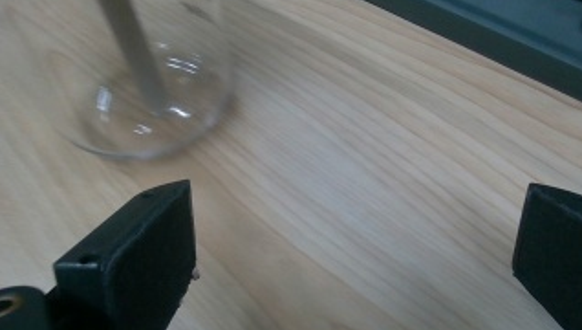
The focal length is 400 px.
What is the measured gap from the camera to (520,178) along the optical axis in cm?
13.5

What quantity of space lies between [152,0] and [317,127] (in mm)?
125

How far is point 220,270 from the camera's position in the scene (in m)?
0.126

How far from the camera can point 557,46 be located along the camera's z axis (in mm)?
153

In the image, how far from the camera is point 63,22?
0.699 feet

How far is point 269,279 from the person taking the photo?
0.122 m

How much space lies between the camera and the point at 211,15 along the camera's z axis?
0.674ft

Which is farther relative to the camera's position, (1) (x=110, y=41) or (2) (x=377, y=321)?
(1) (x=110, y=41)

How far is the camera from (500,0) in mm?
168

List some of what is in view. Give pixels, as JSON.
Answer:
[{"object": "clear glass jar", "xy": [150, 76]}]

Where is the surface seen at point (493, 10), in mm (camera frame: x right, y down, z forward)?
(86, -66, 168)

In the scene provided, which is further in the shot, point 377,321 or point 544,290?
point 377,321

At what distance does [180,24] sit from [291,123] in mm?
88

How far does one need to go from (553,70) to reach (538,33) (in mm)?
16

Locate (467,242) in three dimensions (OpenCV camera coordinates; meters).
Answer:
(0.056, 0.025, 0.123)

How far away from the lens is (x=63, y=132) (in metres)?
0.167

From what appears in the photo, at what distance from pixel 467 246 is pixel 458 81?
7.6cm

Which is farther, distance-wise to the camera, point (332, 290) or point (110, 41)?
point (110, 41)
